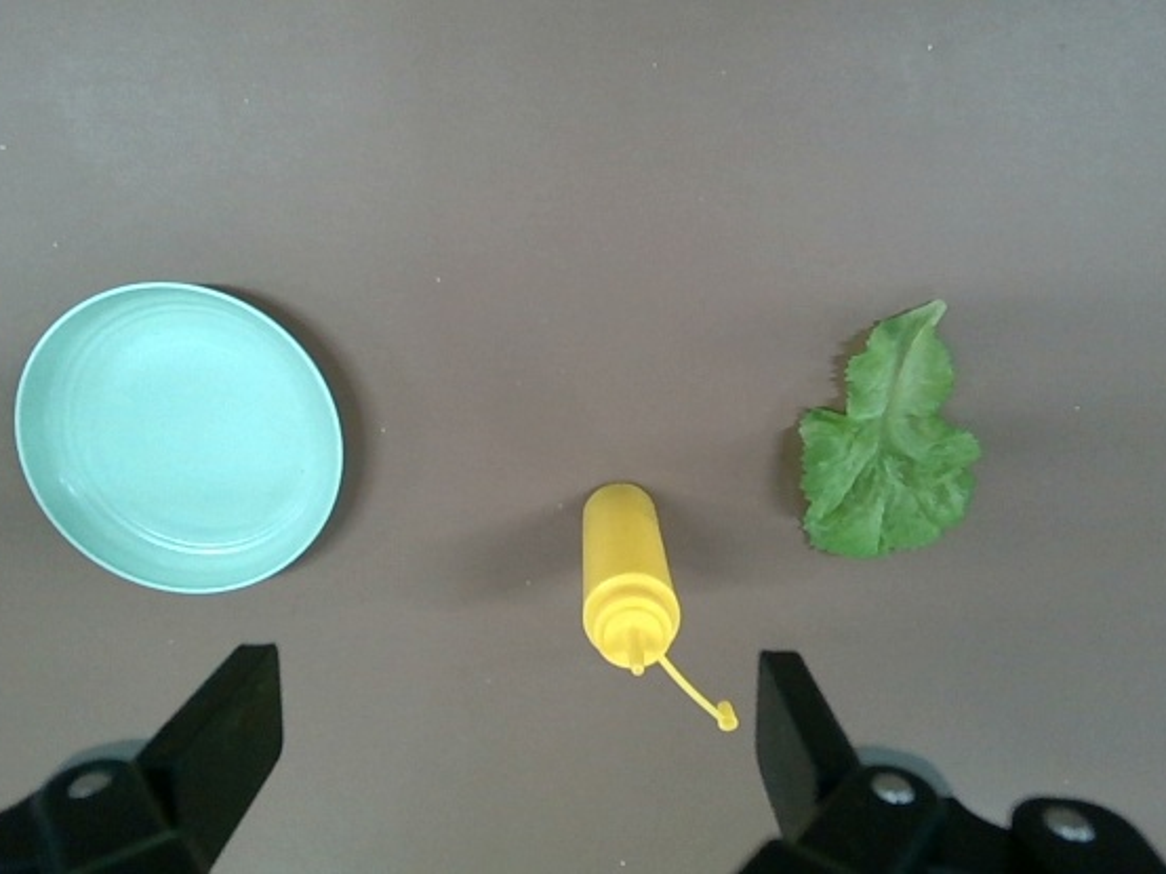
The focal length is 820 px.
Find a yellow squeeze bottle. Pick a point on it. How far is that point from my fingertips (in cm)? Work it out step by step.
Where the fingertips would meet: pixel (525, 668), depth ≈ 16.4 cm
Yellow squeeze bottle: pixel (632, 616), depth ≈ 37.9 cm
Forward = object depth − fingertip depth = 37.9 − 16.4 = 21.5 cm
Right of the fingertips ≈ 3.6 cm
Down from the fingertips ≈ 5.4 cm
Distance = √(forward² + right² + down²) = √(21.5² + 3.6² + 5.4²) = 22.5 cm
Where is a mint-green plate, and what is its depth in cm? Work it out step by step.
Position in the image: (179, 426)
Edges: (19, 384), (337, 490)
Apparent size = √((337 − 19)² + (490 − 384)²) = 335 px
Real size ≈ 19.9 cm
Depth = focal length × real size ÷ apparent size = 820 × 19.9 ÷ 335 = 48.7 cm
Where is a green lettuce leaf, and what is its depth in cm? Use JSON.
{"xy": [885, 483], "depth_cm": 51.5}
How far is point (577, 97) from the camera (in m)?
0.47
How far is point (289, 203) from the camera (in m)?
0.48
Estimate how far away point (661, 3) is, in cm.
46.1
